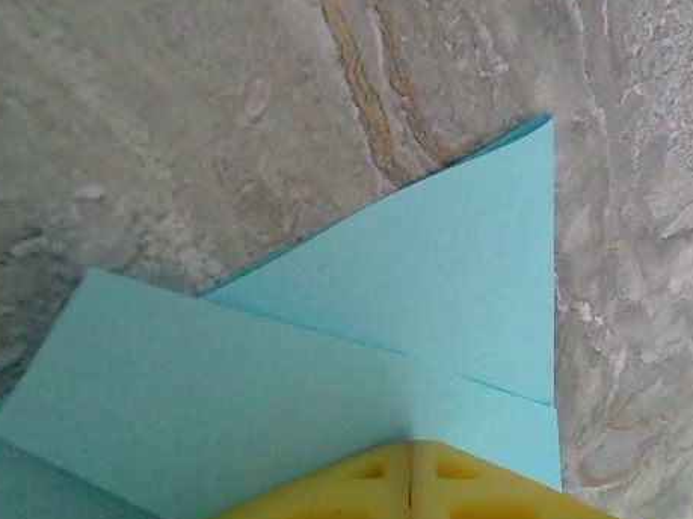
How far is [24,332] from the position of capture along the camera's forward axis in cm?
5.2

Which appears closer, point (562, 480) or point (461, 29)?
point (461, 29)

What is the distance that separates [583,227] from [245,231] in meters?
0.072

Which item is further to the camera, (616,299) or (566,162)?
(616,299)

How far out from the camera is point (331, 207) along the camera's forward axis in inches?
2.70

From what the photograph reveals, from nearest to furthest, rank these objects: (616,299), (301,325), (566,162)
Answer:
(301,325) < (566,162) < (616,299)

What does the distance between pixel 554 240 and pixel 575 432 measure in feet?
0.191

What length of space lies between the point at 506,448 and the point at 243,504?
0.060 m

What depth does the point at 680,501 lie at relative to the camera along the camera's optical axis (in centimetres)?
23.4

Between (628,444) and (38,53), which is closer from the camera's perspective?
(38,53)

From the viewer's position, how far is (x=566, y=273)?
4.32 inches

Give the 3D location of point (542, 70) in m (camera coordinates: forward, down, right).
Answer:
(0.086, -0.028, 0.029)

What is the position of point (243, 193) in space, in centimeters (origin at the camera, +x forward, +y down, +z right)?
(6.1, -0.7, -1.0)

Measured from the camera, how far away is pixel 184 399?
64 mm

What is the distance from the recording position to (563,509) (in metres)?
0.067

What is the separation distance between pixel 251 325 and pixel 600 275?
0.083 m

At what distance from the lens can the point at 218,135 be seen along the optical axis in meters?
0.057

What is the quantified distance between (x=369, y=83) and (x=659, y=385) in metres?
0.147

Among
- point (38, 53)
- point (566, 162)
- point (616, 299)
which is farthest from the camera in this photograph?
point (616, 299)

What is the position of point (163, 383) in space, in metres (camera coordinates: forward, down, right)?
(0.062, 0.013, -0.018)

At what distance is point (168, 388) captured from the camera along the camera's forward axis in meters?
0.063

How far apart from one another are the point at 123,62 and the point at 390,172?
3.3 cm

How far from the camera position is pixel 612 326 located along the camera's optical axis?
0.432ft
